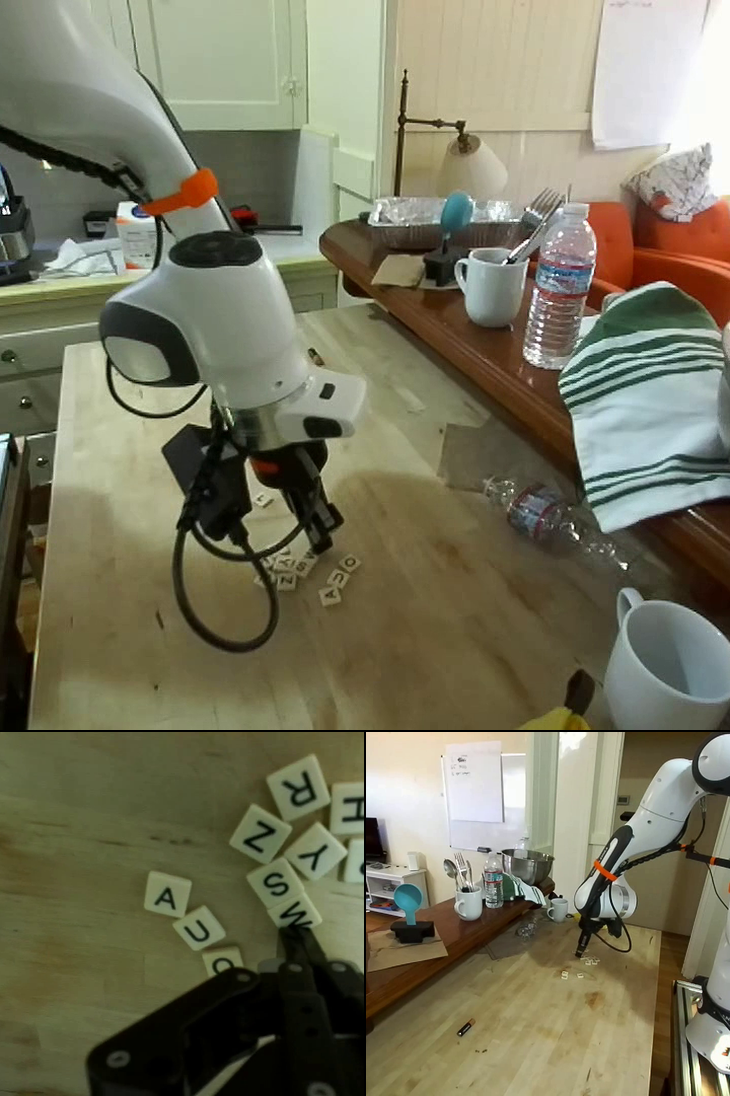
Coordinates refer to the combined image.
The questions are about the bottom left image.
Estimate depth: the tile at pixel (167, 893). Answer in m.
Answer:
0.166 m.
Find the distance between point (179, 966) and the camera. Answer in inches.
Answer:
7.6 in.
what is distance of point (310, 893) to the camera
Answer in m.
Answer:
0.159 m.
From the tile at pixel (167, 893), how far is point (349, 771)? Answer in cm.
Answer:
8.8 cm.
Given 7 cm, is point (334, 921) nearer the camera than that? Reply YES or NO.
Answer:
NO.
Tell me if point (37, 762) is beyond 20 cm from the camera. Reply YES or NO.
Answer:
NO.
